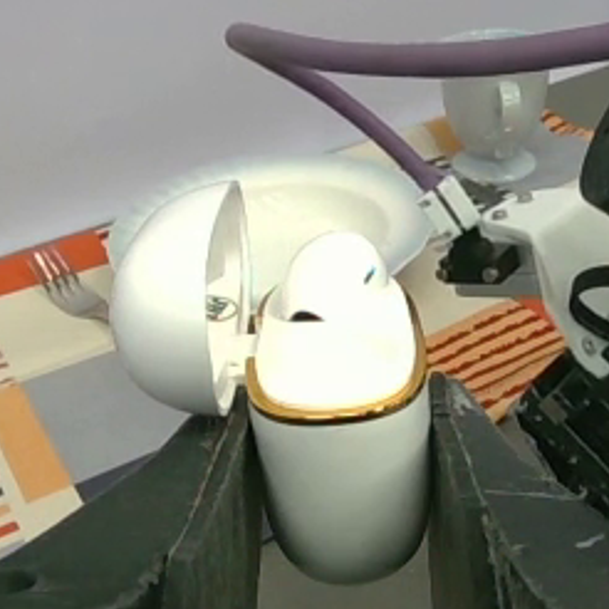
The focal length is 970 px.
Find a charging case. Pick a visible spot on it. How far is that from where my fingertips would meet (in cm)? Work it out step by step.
Where the fingertips would meet: at (345, 401), depth ≈ 14.9 cm
Charging case: at (335, 380), depth ≈ 11.5 cm
Forward = object depth − fingertip depth = 11.5 − 14.9 = -3.4 cm
Right of the fingertips ≈ -0.1 cm
Down from the fingertips ≈ -0.7 cm
Straight-line distance = √(forward² + right² + down²) = √((-3.4)² + (-0.1)² + (-0.7)²) = 3.5 cm
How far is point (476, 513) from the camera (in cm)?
9.3
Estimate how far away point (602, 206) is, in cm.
25.2
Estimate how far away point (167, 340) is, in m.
0.115
